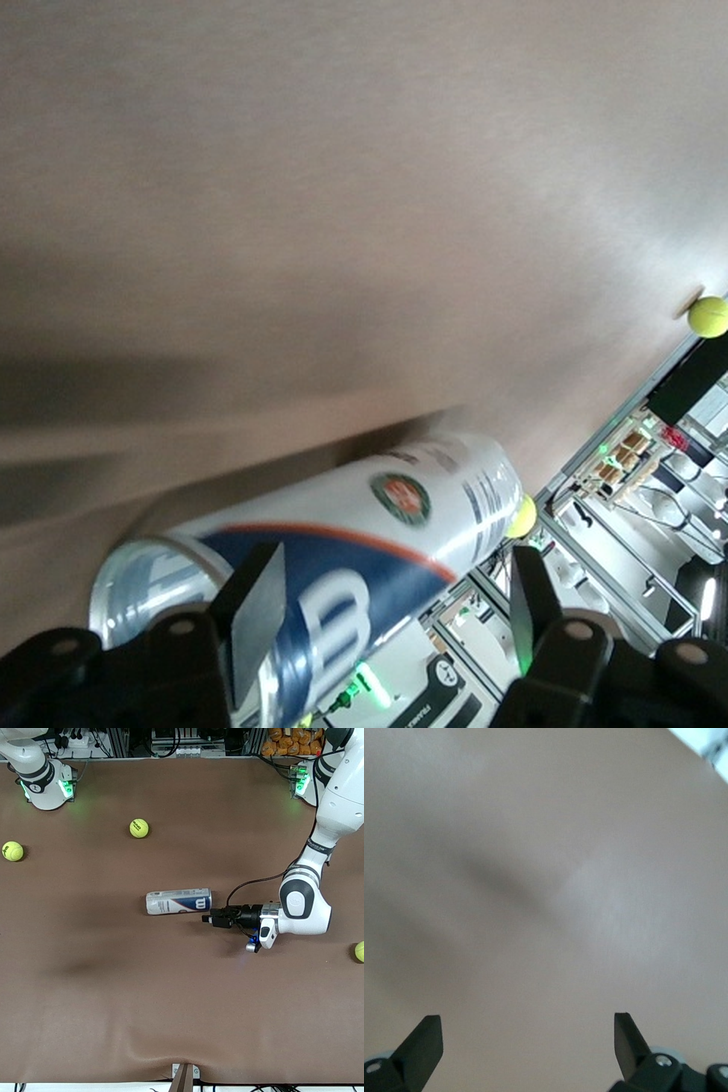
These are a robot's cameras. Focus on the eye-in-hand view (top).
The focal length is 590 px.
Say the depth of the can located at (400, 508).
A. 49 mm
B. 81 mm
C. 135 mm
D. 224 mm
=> D
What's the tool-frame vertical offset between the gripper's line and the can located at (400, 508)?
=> 4 mm up
